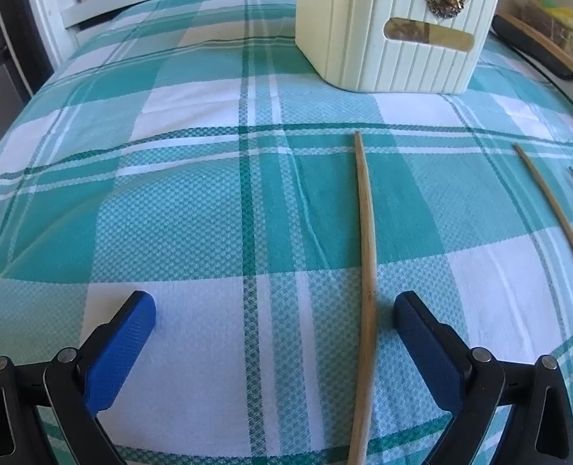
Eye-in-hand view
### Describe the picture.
Two gripper fingers with blue pads sit on either side of a thin wooden stick on a teal and white checked cloth, with a cream ribbed container behind it.

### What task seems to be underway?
Picking up a thin wooden stick

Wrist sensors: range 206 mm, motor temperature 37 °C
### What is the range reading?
The range reading is 206 mm.

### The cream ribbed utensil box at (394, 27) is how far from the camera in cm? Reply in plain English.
From the lens, the cream ribbed utensil box at (394, 27) is about 14.5 centimetres away.

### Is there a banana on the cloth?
No, there isn't.

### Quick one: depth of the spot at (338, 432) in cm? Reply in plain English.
The distance from the camera to the spot at (338, 432) comes out to 8.5 centimetres.

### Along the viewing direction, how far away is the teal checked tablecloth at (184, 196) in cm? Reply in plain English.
Along the camera's viewing axis, the teal checked tablecloth at (184, 196) is 13.6 centimetres out.

